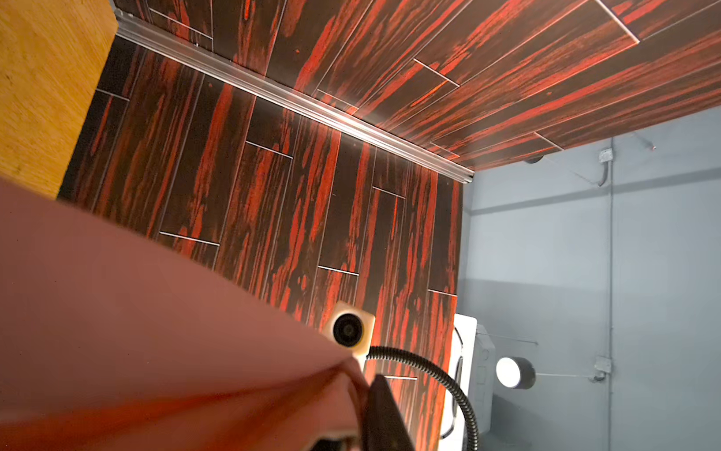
Question: Point <658, 87> vs point <355, 143>, which is nearer the lens? Answer in a sentence.
Answer: It looks like point <658, 87> is nearer.

Question: I'd like the distance from the camera to point <91, 50>. Roughly is fine. Tell me briefly.
Answer: Approximately 18 in.

Question: What's the range from the camera to point <177, 136>? Roughly is fine. Tell me briefly.
Answer: Estimated at 24 in.

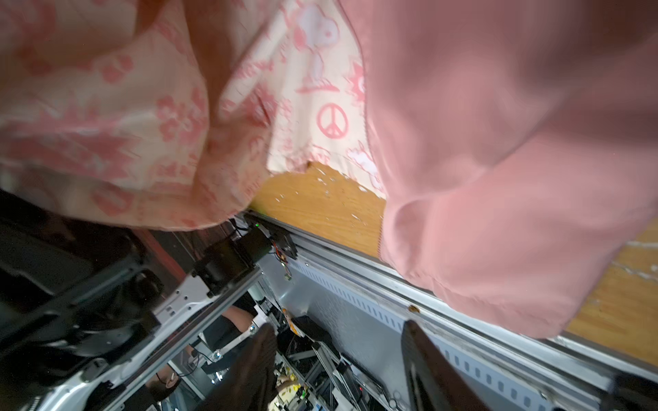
Question: Point <514, 271> vs point <308, 273>, which is nearer the lens? Answer in a sentence.
Answer: It looks like point <514, 271> is nearer.

Question: I'd like the distance from the camera to point <106, 392>. Roughly is fine. Tell me briefly.
Answer: Approximately 14 in.

Question: What's the range from the camera to point <450, 331>? Roughly is fine. Tell me briefly.
Answer: Estimated at 10 in.

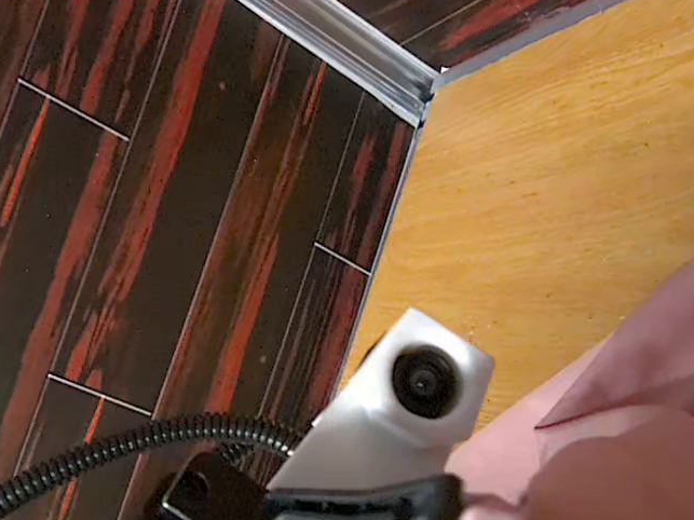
Question: Point <520, 179> vs point <423, 170>, which is nearer the lens? Answer in a sentence.
Answer: It looks like point <520, 179> is nearer.

Question: I'd like the distance from the camera to point <91, 151>. Roughly is fine. Tell me briefly.
Answer: Approximately 27 in.

Question: What's the range from the camera to point <623, 169>? Roughly is fine. Tell me briefly.
Answer: Estimated at 22 in.

